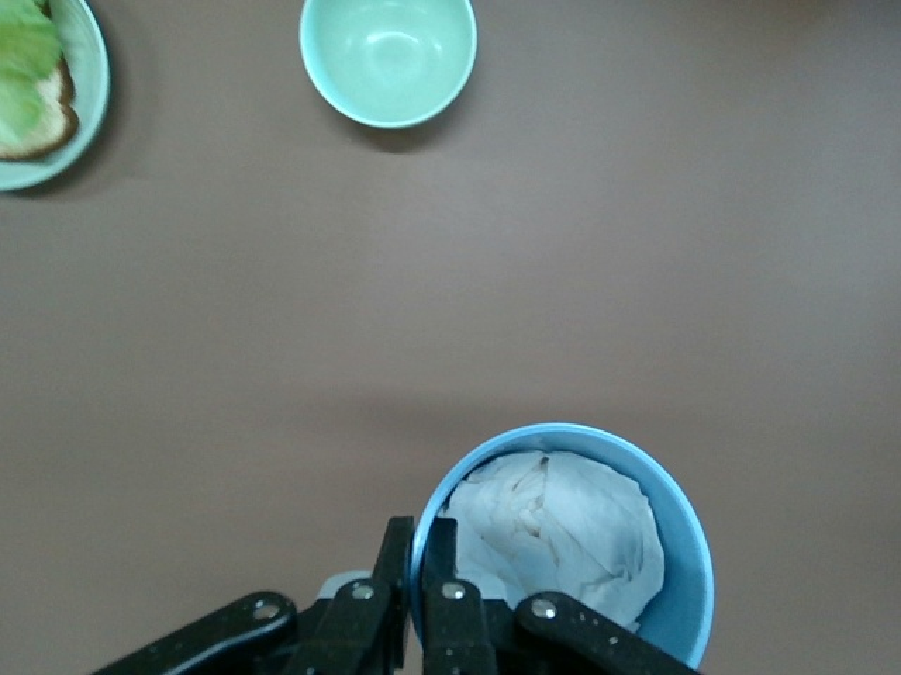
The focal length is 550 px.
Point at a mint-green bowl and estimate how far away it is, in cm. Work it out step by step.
Position in the image: (389, 62)
Opposite edges: (304, 63), (473, 63)
Apparent size = 473 - 304 = 169 px
True size ≈ 13.3 cm
Distance = focal length × true size / apparent size = 550 × 13.3 / 169 = 43.3 cm
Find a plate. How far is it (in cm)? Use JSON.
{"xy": [92, 94], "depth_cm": 46.1}
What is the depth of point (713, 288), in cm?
49.0
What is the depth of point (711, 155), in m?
0.48
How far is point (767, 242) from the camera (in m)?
0.49
